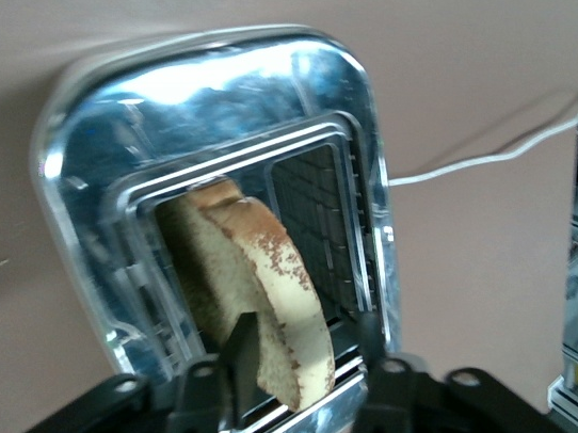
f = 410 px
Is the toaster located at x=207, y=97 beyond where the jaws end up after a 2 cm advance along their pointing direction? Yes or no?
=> No
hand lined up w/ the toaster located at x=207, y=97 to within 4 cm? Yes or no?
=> No
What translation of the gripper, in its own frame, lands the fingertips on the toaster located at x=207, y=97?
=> 4.0 cm to the left; 9.3 cm up; 0.8 cm forward
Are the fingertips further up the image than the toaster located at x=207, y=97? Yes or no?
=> No
